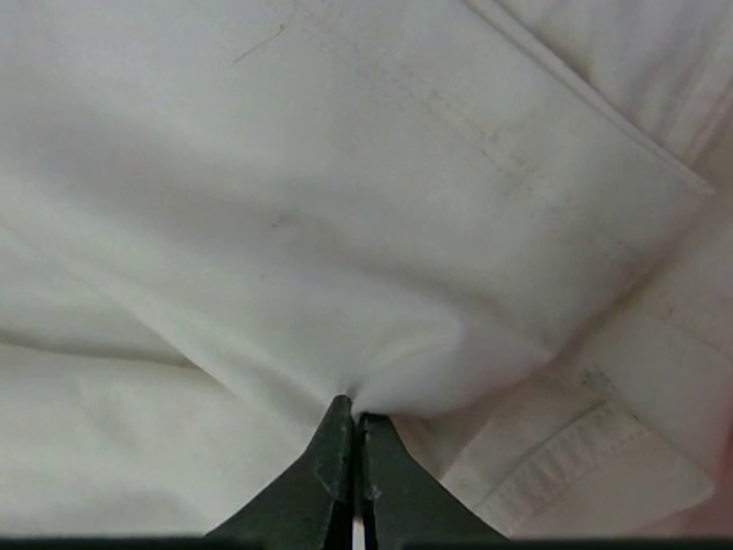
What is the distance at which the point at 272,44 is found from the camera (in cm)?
15.0

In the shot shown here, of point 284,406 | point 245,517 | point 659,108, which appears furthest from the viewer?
point 284,406

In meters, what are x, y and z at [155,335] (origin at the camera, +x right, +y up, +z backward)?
(-0.053, -0.015, -0.173)

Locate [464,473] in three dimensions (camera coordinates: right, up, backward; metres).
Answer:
(0.023, -0.047, -0.162)

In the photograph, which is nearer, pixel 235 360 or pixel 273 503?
pixel 273 503

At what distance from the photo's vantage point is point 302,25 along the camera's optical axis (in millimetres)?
147

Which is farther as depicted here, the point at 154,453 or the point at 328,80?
the point at 154,453

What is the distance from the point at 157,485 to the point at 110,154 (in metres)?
0.084

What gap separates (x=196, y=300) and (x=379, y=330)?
0.043m

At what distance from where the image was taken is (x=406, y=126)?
146mm

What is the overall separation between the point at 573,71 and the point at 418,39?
3.2 centimetres

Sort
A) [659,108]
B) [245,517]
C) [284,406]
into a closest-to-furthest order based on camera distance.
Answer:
1. [245,517]
2. [659,108]
3. [284,406]

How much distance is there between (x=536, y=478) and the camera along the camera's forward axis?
155 millimetres

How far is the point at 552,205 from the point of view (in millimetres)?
141

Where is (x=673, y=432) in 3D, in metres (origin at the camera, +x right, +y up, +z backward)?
(0.065, -0.034, -0.144)

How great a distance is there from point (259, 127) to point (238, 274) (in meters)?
0.033

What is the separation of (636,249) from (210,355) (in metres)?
0.097

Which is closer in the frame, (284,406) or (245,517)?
(245,517)

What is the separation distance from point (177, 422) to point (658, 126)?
12.8 cm

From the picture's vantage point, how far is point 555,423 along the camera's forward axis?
0.154 metres

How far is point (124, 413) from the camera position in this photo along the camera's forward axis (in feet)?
0.564

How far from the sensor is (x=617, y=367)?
148mm

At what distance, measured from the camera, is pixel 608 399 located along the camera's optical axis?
14.9 centimetres
